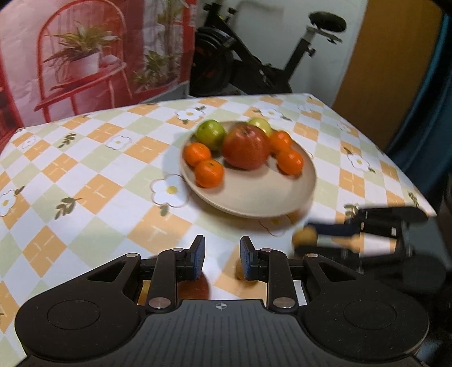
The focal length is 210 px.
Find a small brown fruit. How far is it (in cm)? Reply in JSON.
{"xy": [305, 237], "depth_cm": 18.7}
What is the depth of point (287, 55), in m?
1.152
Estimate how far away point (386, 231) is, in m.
0.164
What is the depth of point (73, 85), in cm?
58.0
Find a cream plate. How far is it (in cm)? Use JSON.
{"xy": [254, 195], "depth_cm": 27.5}
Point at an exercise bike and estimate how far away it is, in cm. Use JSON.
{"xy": [254, 65], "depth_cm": 98.7}
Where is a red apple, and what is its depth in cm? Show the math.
Position in the image: (246, 147)
Edge pixels: (223, 141), (270, 153)
Apparent size = sqrt((270 - 223)^2 + (153 - 141)^2) = 49 px
Real size ≈ 6.8 cm
Distance = focal length * real size / apparent size = 210 * 6.8 / 49 = 29.1 cm
